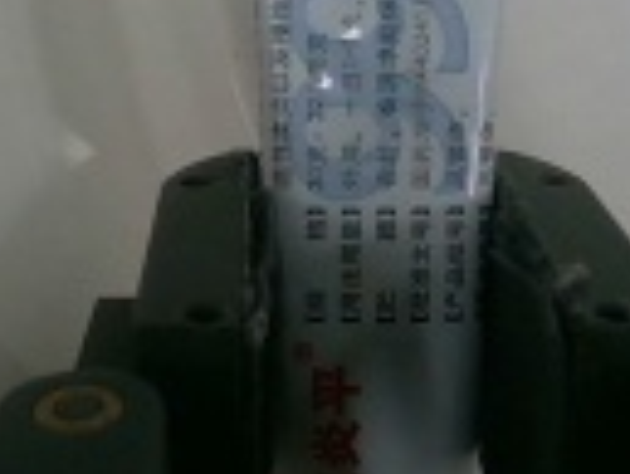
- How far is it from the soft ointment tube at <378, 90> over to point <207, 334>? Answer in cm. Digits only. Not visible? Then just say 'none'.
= 2.2
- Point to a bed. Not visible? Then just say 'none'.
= none
